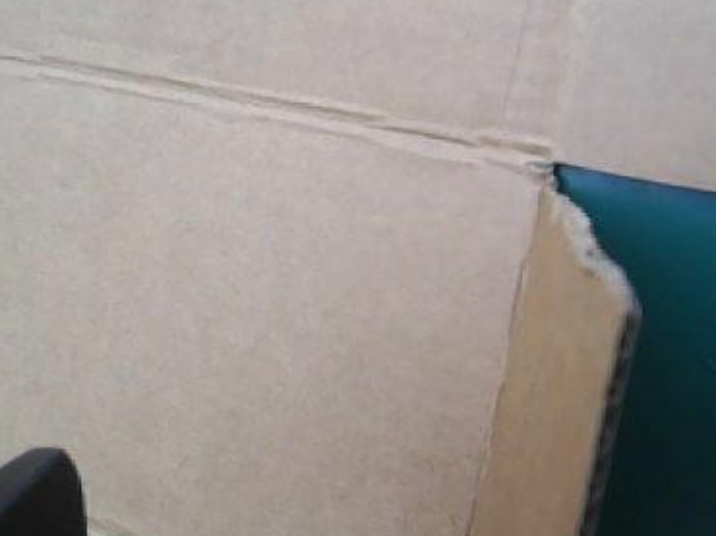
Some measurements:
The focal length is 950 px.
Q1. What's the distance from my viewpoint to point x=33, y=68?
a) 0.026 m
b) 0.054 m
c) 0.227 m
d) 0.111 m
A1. c) 0.227 m

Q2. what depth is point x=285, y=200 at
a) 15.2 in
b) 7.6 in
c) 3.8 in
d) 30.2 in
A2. b) 7.6 in

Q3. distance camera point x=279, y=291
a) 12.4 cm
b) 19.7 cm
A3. b) 19.7 cm

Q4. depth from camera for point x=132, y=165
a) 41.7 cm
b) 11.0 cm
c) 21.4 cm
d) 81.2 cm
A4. c) 21.4 cm

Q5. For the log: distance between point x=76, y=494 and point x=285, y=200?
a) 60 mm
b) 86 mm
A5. b) 86 mm

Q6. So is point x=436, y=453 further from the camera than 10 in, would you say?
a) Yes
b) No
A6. b) No

